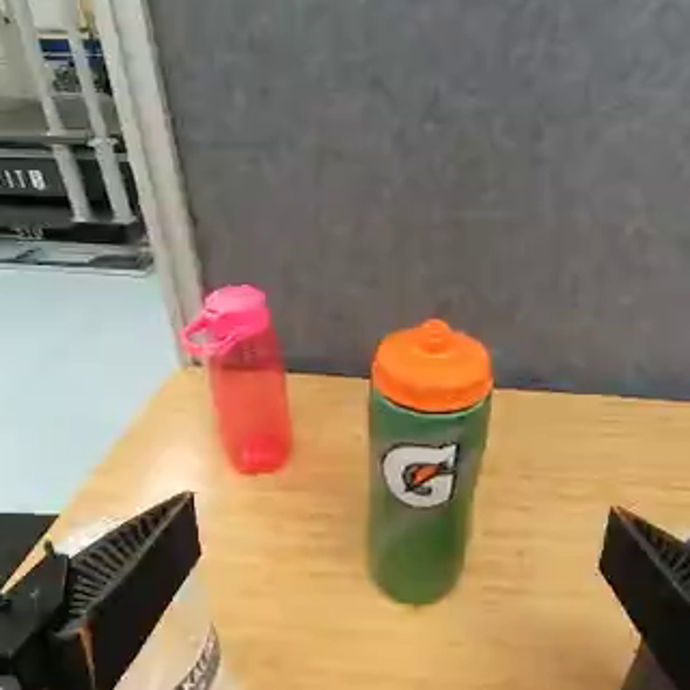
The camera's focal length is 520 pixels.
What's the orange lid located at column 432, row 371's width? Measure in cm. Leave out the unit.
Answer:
7
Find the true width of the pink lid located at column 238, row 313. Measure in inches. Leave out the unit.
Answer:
2
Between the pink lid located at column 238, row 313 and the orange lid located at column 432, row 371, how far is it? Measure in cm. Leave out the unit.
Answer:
20
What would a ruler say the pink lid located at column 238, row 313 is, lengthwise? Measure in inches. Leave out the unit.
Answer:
3
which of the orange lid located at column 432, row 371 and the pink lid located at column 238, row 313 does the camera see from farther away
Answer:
pink lid
